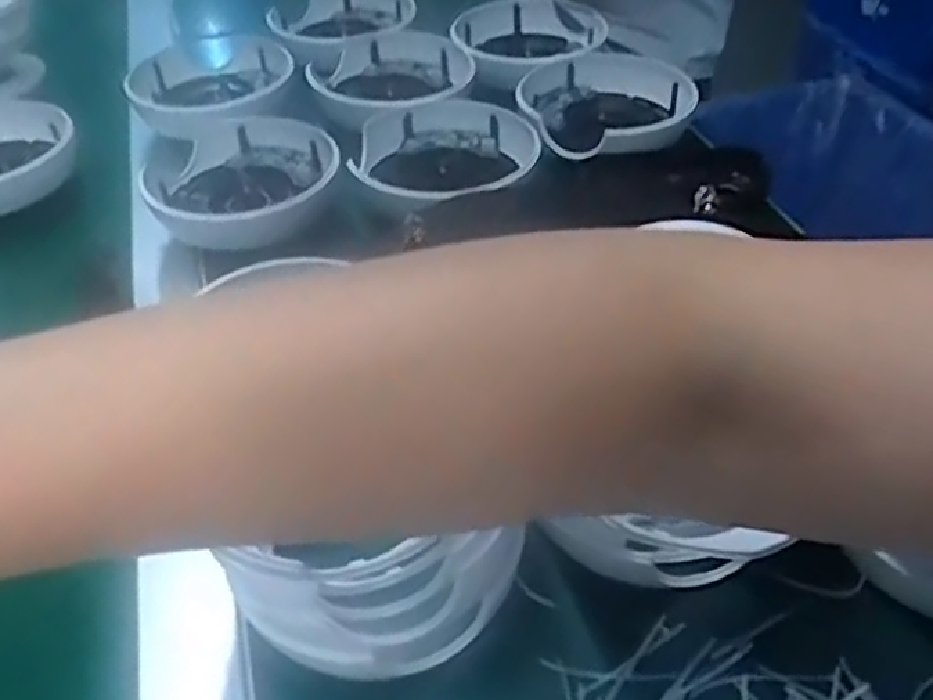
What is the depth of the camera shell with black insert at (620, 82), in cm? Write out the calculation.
Edges: (523, 113), (698, 89)
Physical span ≈ 12.2 cm
Span in the image = √((698 − 523)² + (113 − 89)²) = 177 px
Focal length ≈ 870 px
Distance = focal length × physical span ÷ span in the image = 870 × 12.2 ÷ 177 = 60.0 cm
